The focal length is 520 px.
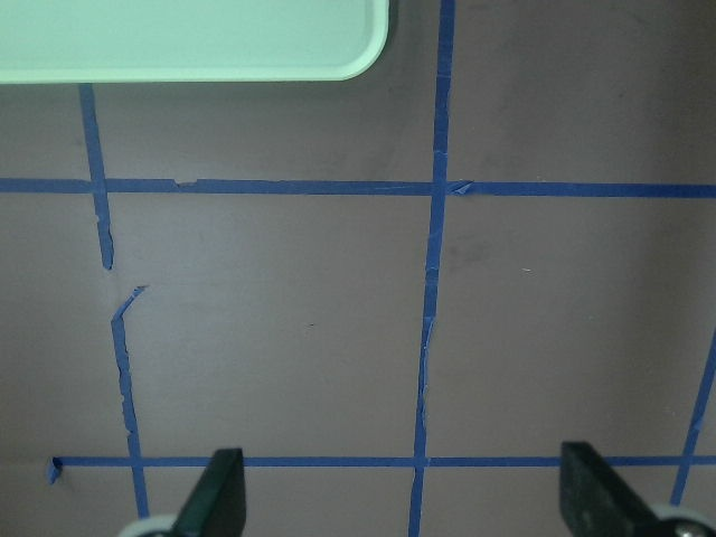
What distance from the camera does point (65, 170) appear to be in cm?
36.3

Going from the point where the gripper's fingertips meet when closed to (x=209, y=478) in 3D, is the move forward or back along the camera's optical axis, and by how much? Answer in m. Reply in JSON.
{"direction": "back", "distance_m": 0.033}

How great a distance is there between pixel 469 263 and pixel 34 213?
0.320 meters

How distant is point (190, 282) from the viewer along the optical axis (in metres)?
0.392

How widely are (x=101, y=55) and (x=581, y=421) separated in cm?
45.7

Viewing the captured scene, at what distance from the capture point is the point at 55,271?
1.269 feet

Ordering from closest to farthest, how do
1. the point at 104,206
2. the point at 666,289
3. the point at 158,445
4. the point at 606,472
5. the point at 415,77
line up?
the point at 606,472
the point at 415,77
the point at 104,206
the point at 666,289
the point at 158,445

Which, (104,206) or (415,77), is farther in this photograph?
(104,206)

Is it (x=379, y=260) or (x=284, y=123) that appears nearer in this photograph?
(x=284, y=123)

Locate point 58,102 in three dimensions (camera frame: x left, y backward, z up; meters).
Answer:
(0.203, -0.349, 0.113)

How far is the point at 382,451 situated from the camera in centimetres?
44.4

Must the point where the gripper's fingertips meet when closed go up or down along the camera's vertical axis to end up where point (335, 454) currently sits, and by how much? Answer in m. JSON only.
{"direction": "down", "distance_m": 0.100}

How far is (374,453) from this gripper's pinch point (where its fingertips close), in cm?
30.1

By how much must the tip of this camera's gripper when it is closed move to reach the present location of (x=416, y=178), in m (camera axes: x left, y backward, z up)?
(-0.029, -0.210, 0.123)

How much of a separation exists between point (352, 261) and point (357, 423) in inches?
5.61

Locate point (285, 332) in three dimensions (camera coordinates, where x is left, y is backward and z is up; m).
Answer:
(0.058, -0.407, -0.049)

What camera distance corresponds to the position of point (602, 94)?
0.355 meters

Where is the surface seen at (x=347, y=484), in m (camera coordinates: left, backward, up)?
(0.011, -0.455, -0.188)

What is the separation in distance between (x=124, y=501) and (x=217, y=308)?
0.683ft

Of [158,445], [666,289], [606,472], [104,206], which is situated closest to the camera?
[606,472]

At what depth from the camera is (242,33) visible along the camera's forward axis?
336mm

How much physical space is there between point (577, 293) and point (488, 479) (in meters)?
0.183

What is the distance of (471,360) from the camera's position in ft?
1.372

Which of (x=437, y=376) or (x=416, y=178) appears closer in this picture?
(x=416, y=178)

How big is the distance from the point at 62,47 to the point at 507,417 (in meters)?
0.428

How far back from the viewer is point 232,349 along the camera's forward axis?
41.1cm

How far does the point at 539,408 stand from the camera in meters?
0.434
